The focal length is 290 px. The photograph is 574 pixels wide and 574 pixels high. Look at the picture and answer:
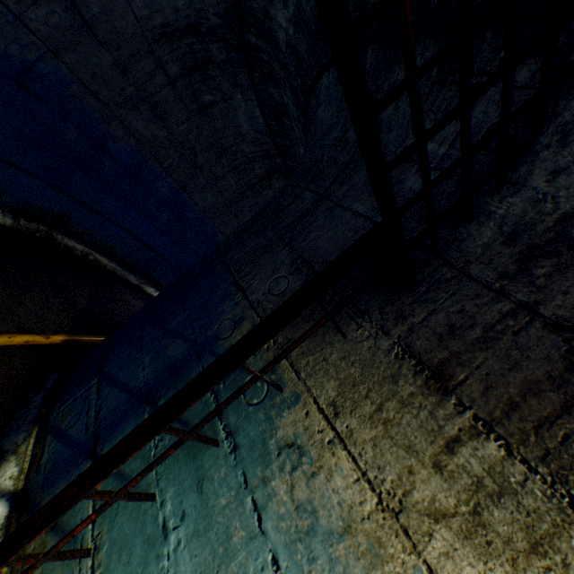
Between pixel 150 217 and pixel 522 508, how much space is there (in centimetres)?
445

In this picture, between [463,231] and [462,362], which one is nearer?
[462,362]

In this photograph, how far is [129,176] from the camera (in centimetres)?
350

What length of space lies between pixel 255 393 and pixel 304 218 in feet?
3.10

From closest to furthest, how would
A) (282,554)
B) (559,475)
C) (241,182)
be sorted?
(559,475)
(282,554)
(241,182)

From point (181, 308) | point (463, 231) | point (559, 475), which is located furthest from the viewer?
point (181, 308)

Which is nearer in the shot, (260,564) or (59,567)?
(260,564)

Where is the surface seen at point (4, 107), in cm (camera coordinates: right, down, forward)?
(-214, -136, 217)

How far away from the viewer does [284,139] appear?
3.74 metres

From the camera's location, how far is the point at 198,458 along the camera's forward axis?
3.45 ft

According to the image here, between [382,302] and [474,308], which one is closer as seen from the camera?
[474,308]

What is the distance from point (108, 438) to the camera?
1.32 meters

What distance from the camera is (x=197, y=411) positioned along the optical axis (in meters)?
1.17

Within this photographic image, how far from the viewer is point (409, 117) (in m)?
1.33

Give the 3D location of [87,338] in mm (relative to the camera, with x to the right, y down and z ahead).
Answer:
(-1870, 483, 2689)

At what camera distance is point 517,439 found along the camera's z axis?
0.69 metres

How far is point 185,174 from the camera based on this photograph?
3922mm

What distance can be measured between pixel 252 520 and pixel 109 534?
0.61 meters

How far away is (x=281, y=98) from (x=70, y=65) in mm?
1859

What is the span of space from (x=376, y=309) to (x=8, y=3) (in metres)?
2.64

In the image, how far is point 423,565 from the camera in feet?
2.13

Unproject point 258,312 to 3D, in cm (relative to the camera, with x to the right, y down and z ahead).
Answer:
(-13, 12, 133)

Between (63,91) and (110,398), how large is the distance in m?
2.56
